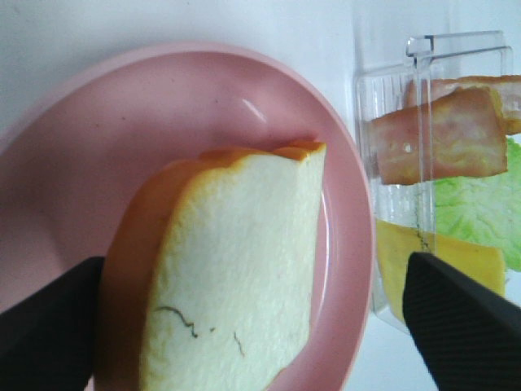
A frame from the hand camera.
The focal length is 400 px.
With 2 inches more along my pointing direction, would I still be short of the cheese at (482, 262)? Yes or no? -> Yes
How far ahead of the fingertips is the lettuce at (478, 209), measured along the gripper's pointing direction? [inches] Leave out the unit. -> 8.0
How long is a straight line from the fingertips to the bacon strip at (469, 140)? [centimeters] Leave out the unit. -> 14.8
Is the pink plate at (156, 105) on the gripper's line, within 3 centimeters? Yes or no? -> No
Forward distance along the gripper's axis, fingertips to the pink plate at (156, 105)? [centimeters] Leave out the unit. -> 5.7
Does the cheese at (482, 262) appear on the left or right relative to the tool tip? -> right
